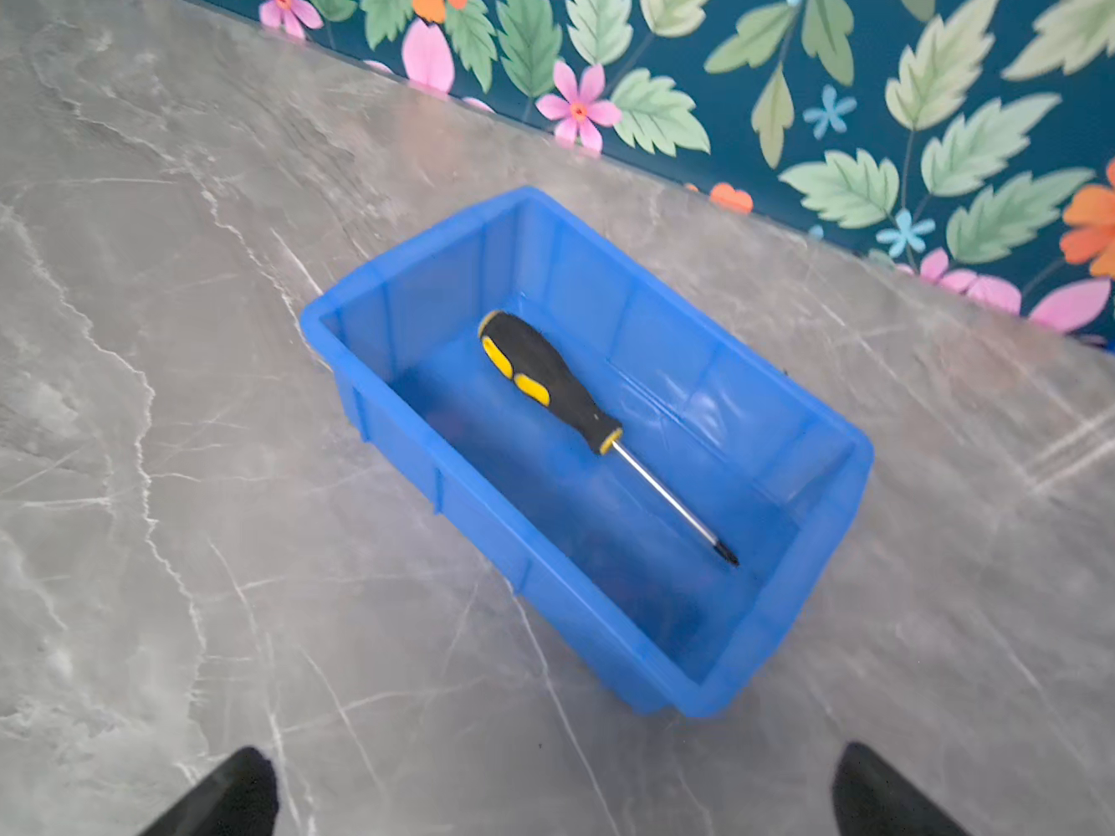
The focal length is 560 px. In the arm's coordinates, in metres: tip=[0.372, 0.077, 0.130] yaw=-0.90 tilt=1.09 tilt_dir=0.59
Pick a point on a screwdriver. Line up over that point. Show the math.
Screwdriver: pixel (520, 352)
Where the gripper would land: (481, 829)
Offset right in the picture ≈ 0.008 m
Offset up in the picture ≈ 0.179 m
Picture right, in the arm's axes = (cos(yaw), sin(yaw)) = (cos(-0.90), sin(-0.90)) = (0.622, -0.783)
Picture up, in the arm's axes = (-sin(yaw), cos(yaw)) = (0.783, 0.622)
Move = offset right × picture right + offset up × picture up = 0.008 × (0.622, -0.783) + 0.179 × (0.783, 0.622) = (0.145, 0.105) m
Target = tip + move = (0.372, 0.077) + (0.145, 0.105) = (0.517, 0.182) m
Length of the move = √(0.145² + 0.105²) = 0.179 m
Already lined up (within 0.02 m)? 0.179 ≥ 0.02, so no
